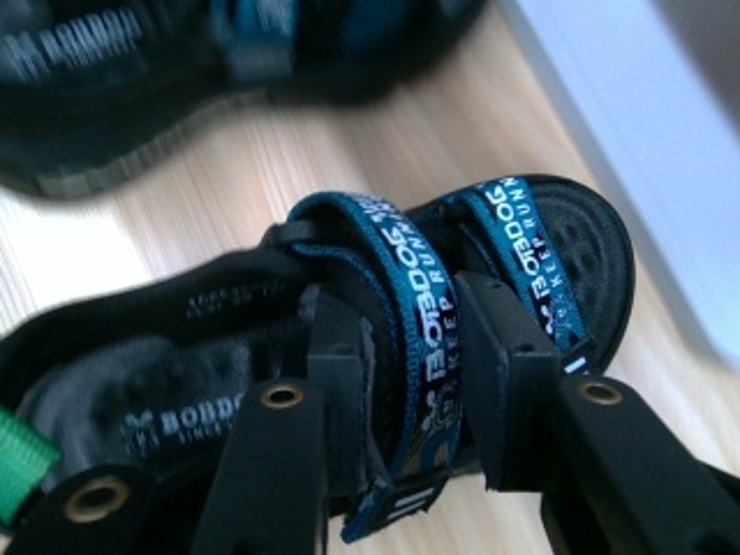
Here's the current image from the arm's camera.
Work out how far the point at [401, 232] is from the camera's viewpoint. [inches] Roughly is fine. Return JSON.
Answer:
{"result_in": 4}
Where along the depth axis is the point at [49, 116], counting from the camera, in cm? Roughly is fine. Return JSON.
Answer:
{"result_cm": 14}
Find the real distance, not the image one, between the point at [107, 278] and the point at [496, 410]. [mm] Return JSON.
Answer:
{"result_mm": 150}
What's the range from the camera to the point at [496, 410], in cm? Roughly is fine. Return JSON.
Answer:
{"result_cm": 8}
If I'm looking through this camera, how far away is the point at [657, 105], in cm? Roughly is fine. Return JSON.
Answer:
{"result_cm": 20}
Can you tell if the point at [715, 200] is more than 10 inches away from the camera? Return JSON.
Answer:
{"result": false}
